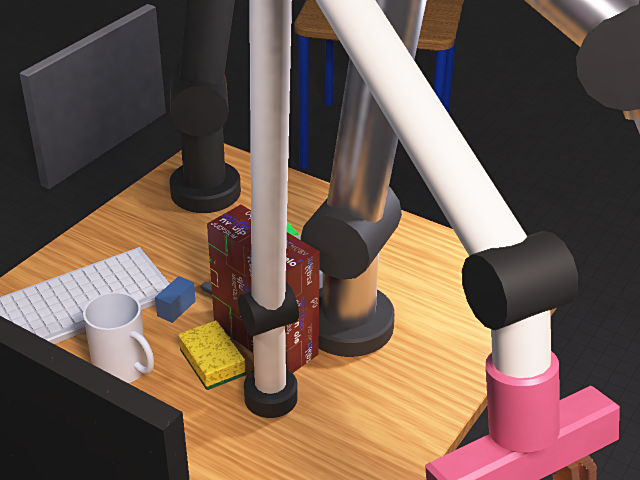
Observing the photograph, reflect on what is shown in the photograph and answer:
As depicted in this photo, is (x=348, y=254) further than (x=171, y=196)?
No

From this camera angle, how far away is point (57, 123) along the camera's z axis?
9.535ft

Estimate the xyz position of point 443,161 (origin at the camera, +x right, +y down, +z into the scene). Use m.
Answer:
(0.091, -0.058, 0.757)

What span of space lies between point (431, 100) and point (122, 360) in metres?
0.764

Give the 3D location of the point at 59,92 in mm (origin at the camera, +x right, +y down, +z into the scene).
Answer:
(-726, -411, 2870)

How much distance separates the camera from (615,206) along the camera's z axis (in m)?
2.934

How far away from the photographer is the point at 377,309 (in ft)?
4.951

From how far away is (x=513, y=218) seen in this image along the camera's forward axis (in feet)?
2.413

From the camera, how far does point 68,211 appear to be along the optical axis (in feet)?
9.490

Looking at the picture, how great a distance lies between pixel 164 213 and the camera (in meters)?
1.752

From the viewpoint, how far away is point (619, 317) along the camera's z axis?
2.559 metres

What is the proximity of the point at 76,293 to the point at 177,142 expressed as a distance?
1670 mm

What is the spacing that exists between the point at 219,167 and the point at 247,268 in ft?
1.286

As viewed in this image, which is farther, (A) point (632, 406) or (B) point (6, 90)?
(B) point (6, 90)

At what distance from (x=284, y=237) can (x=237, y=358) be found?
0.914 ft

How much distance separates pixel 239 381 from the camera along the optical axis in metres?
1.439
